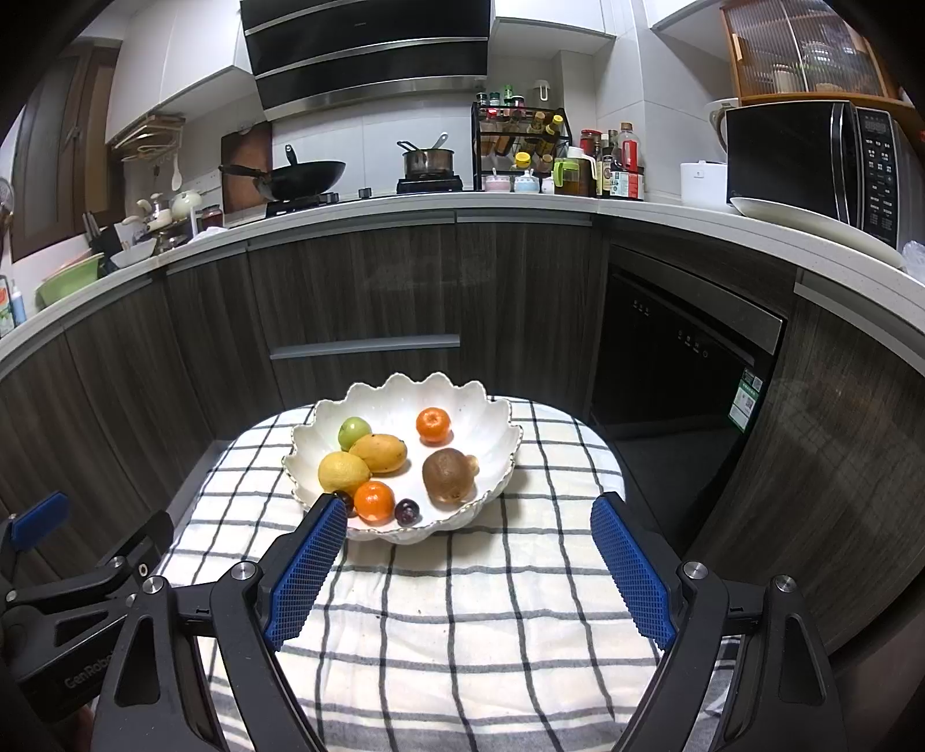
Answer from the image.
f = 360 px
Question: Do you know how wide the kiwi near (447, 475) is? Answer in centimeters. Tell me briefly.
Answer: Width-wise, the kiwi near (447, 475) comes in at 5.9 cm.

Question: How far away does the lemon near (343, 472) sit from the point where this was shot? Answer in centimeters. Answer in a sentence.
Answer: From where the picture was taken, the lemon near (343, 472) is about 38.0 cm away.

Question: Compare the depth of the green apple near (354, 431) and the kiwi near (447, 475); which is closer to the camera? Answer in a sentence.
Answer: Comparing how far the green apple near (354, 431) and the kiwi near (447, 475) are from the camera, the nearer is the kiwi.

Question: Identify the one closer to the camera: the white scalloped bowl near (463, 405) or the mango near (379, 453). Answer in a sentence.
Answer: The nearer to the camera, of the white scalloped bowl near (463, 405) and the mango near (379, 453), is the mango.

